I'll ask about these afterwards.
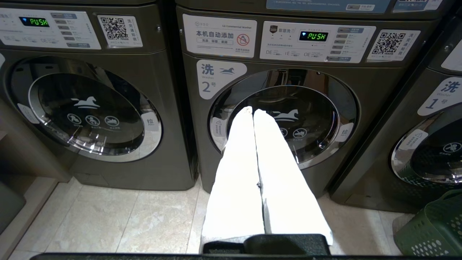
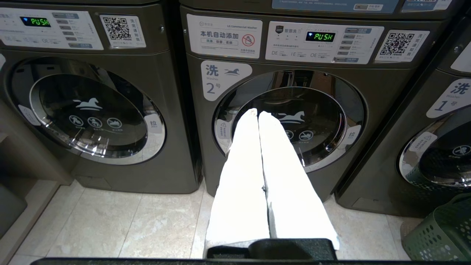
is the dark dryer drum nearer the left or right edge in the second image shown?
left
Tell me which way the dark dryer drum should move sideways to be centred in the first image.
right
